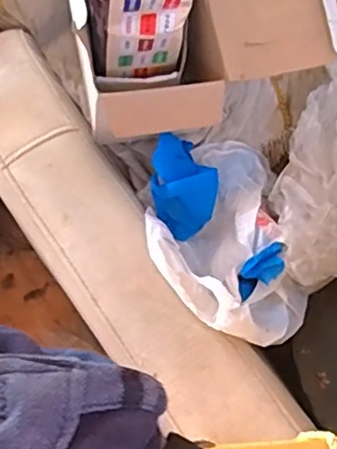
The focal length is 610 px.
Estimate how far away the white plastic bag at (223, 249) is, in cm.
75.7
